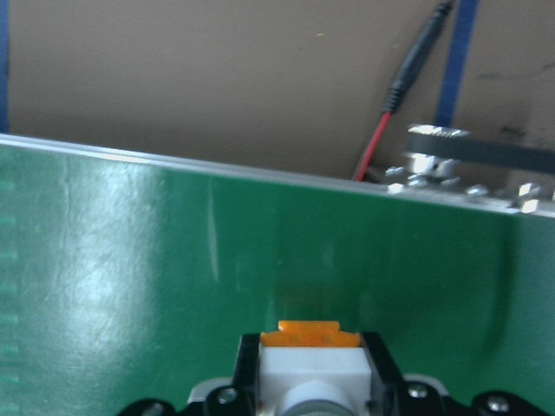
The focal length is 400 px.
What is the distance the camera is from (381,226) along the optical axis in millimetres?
160

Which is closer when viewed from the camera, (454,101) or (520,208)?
(520,208)

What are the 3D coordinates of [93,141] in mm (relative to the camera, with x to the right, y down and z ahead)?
(-105, -37, 224)

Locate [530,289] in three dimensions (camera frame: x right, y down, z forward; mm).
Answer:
(103, 34, 165)

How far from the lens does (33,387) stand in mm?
180

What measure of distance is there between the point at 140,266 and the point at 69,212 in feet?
0.12

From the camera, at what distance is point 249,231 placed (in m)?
0.16

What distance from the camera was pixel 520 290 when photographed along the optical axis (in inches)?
6.52

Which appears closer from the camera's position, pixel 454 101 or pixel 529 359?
pixel 529 359

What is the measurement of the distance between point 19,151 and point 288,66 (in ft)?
0.43

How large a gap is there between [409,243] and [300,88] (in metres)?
0.10

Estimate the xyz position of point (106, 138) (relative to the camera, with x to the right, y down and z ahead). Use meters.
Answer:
(-0.097, -0.039, 0.223)

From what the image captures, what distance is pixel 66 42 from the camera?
8.37 inches

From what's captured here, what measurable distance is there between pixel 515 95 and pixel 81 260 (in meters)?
0.23

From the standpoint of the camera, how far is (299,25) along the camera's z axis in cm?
21.0

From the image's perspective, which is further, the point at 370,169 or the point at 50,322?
the point at 370,169

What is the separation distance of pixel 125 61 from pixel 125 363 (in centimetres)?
15.2

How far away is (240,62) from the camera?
21.4cm

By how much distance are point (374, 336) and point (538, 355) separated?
0.08m

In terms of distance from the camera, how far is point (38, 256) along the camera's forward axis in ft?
0.54

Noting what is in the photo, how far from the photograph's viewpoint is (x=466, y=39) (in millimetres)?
210
